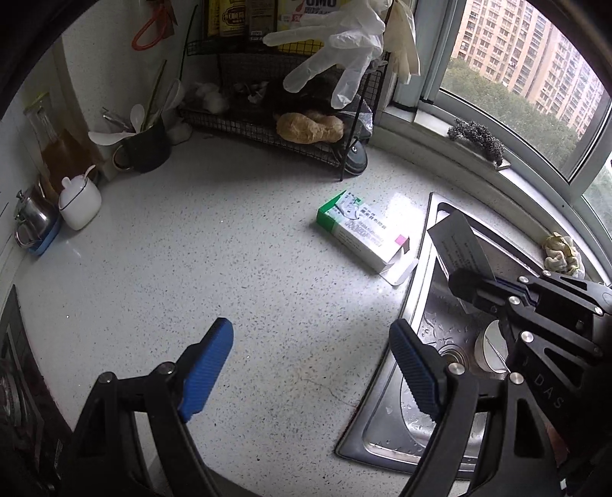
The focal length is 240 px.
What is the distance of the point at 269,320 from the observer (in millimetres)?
231

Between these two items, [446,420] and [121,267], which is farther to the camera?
[121,267]

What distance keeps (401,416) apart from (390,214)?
0.859ft

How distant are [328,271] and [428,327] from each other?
29.9 cm

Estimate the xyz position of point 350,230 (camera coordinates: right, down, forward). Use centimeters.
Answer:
(4.7, -3.0, 26.7)

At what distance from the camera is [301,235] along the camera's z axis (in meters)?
0.288

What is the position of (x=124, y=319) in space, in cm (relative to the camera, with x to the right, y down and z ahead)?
(-22.1, 7.5, 21.0)

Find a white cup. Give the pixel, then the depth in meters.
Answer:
(489, 350), 0.348 meters

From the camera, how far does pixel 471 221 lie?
0.334 meters

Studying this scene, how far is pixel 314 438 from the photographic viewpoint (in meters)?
0.172

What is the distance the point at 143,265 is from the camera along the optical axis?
0.247 meters

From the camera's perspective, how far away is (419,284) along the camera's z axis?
0.264 meters

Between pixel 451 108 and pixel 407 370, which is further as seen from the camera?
pixel 451 108

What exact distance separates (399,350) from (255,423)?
0.170 m

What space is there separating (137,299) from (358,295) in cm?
26.2

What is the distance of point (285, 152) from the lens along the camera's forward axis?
374 millimetres

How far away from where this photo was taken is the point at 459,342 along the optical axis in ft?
1.321

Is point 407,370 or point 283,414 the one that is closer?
point 407,370

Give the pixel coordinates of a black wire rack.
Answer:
(267, 126)
